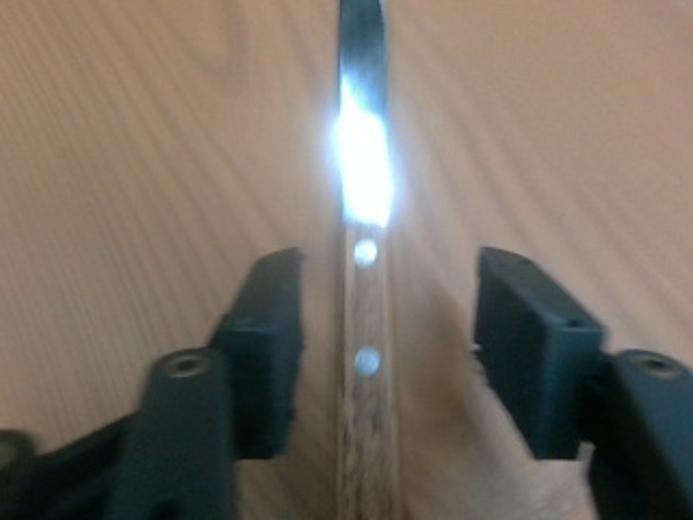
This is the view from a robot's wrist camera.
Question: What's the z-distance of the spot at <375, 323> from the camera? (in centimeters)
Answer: About 12.6 cm

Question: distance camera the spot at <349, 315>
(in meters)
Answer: About 0.128 m

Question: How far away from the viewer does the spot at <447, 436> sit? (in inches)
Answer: About 4.6 in

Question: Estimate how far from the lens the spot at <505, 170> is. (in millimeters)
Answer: About 135 mm

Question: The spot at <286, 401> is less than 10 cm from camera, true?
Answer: Yes

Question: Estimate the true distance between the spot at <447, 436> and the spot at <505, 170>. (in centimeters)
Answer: About 7.5 cm

